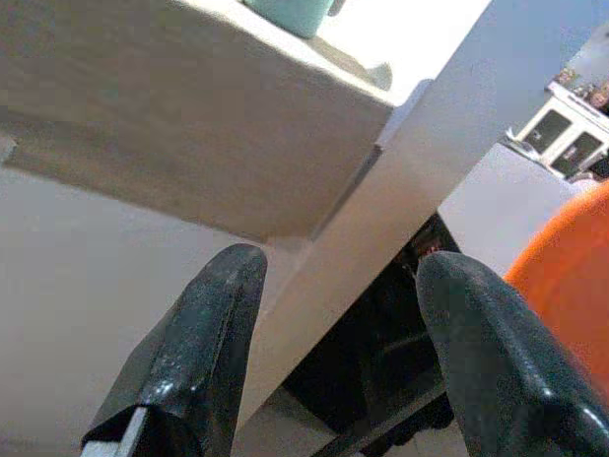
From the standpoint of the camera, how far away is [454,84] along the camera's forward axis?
0.317 m

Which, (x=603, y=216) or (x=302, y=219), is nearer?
(x=603, y=216)

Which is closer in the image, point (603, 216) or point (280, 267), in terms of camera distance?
point (603, 216)

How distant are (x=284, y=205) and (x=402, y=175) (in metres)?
0.114

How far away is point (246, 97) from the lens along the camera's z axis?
303mm

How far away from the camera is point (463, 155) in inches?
14.37

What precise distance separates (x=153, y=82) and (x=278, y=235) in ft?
0.608

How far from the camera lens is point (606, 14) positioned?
289mm

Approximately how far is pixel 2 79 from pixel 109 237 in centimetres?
16.4

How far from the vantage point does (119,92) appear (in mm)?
293

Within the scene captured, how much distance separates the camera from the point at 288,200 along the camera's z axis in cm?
37.7

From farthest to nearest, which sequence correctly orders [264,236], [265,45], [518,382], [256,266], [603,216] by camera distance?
[264,236], [265,45], [603,216], [256,266], [518,382]

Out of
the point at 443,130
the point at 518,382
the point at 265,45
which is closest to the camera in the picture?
the point at 518,382

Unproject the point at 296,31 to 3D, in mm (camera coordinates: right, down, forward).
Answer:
(-7, -166, 336)

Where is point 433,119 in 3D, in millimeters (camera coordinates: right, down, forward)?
(109, -92, 336)

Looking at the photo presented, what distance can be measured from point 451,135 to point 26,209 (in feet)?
1.274

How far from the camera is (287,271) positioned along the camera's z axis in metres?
0.453

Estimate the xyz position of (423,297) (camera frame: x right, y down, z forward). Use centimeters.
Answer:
(3.1, 1.8, 10.4)

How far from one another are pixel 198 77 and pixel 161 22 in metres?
0.041

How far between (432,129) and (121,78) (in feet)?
0.814

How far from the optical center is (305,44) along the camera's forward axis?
0.960 ft

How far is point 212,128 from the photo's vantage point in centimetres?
31.8
